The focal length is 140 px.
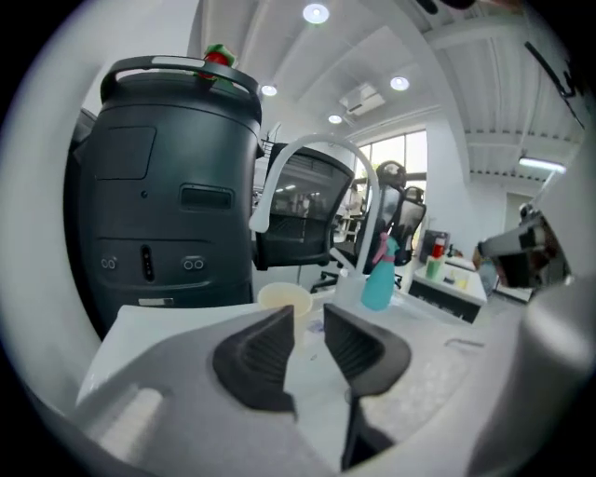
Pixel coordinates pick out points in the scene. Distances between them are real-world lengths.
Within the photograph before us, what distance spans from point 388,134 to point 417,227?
5.239 m

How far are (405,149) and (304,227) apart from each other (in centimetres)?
591.7

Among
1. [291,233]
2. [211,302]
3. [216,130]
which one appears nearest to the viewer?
[216,130]

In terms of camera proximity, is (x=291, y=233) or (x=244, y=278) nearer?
(x=244, y=278)

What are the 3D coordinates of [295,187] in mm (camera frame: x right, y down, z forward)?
(-34, -239, 668)

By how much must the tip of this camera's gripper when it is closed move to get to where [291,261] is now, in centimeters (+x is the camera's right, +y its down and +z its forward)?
(-6.4, 7.9, 62.1)

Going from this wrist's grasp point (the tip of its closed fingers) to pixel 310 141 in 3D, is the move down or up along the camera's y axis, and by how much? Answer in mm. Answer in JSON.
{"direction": "up", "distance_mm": 205}

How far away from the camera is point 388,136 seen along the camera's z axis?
4.352 metres

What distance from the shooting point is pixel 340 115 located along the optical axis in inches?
192.25

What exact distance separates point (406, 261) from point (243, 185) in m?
1.742

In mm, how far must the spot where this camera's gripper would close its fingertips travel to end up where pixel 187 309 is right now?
299

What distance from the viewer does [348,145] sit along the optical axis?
0.728ft

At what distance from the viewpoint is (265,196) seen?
183 mm

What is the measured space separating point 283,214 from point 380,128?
20.833ft

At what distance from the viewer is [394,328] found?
0.883 ft

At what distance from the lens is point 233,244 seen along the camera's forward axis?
357 mm

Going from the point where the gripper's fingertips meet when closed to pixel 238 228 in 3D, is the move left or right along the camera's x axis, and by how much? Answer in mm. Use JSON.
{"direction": "left", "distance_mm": 182}

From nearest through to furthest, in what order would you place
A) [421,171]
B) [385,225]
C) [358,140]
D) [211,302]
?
[211,302]
[385,225]
[421,171]
[358,140]

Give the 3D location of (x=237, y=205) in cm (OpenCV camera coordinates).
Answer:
(-17.5, -8.4, 35.5)

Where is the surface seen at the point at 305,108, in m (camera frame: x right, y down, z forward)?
(0.138, -5.513, 4.810)

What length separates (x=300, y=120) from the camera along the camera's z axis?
16.513 ft

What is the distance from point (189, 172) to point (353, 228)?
11.668ft

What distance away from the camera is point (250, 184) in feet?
1.262

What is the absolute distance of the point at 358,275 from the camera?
27.9 centimetres

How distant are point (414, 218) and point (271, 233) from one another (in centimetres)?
156.8

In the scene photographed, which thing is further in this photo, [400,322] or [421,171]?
[421,171]

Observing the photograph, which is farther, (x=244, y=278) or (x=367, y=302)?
(x=244, y=278)
